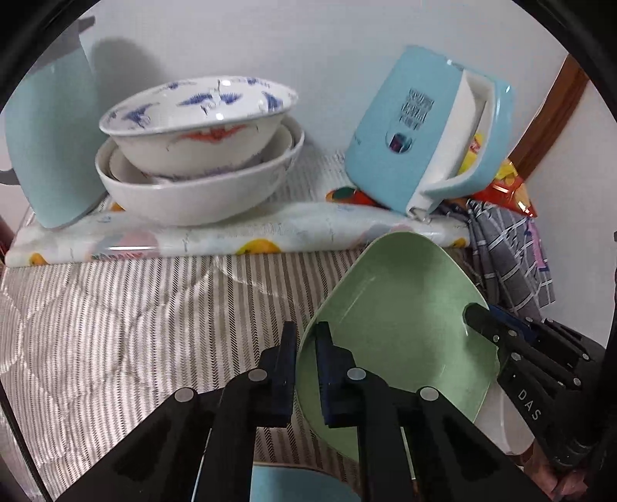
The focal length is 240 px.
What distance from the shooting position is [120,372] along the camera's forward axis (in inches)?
5.00

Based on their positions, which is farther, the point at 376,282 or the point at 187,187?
the point at 376,282

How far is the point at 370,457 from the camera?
0.044m

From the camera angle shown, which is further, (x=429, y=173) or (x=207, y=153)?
(x=429, y=173)

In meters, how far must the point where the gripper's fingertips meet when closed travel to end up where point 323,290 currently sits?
0.077

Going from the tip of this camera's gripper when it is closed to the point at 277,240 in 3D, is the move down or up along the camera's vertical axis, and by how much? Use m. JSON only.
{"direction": "up", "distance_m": 0.058}

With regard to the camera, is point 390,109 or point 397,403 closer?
point 397,403

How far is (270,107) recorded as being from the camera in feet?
0.656

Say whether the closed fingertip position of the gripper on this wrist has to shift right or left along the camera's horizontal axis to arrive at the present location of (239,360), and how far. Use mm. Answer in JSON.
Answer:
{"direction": "left", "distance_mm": 47}

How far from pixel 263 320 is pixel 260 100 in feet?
0.733

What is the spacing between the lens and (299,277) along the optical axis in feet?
0.670

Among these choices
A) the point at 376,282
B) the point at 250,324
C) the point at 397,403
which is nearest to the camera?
the point at 397,403

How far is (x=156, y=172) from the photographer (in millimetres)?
135

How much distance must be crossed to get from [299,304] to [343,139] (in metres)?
0.276

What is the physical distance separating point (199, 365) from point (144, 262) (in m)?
0.102

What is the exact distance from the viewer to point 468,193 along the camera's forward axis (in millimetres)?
181

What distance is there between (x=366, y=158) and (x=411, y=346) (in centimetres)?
20.7

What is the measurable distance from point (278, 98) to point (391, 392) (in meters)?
0.249

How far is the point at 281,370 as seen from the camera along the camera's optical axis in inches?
3.25

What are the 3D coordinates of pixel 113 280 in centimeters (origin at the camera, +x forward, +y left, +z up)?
(15.8, 16.7, -1.0)

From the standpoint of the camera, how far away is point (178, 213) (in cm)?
15.0

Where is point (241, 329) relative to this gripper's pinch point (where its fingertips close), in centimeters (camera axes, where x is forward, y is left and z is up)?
(4.1, 4.7, -1.1)

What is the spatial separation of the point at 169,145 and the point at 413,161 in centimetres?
22.3

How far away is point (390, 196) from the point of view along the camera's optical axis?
0.255 metres

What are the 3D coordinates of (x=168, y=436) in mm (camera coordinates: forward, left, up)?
(46, 39, -48)

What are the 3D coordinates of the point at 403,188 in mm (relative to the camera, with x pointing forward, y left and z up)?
(237, -110, 89)

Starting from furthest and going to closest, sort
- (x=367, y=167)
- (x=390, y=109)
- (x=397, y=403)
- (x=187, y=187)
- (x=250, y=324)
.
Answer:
(x=367, y=167)
(x=390, y=109)
(x=250, y=324)
(x=187, y=187)
(x=397, y=403)
